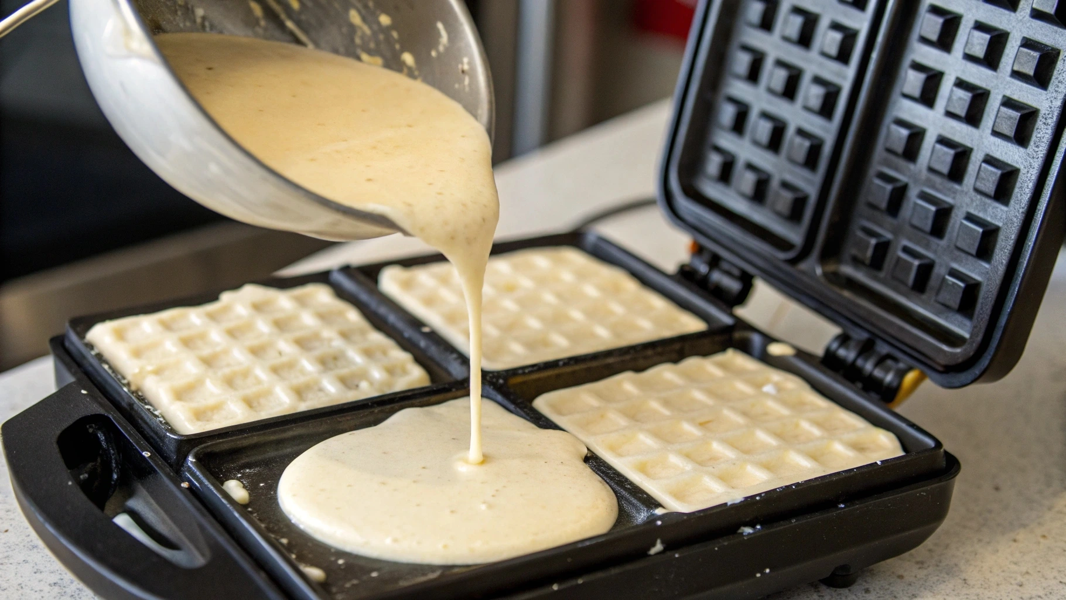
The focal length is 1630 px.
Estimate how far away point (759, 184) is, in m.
0.731
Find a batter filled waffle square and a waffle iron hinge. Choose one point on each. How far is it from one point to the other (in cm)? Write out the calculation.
Batter filled waffle square: pixel (716, 429), depth: about 63.7 cm
Waffle iron hinge: pixel (871, 368), depth: about 66.5 cm
Offset across the image: about 7.0 cm
Depth offset = 66.5 - 63.7 = 2.8 cm
Total distance = sqrt(offset across the image^2 + depth offset^2) = sqrt(7.0^2 + 2.8^2) = 7.5 cm
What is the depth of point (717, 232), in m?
0.738
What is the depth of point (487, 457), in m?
0.588
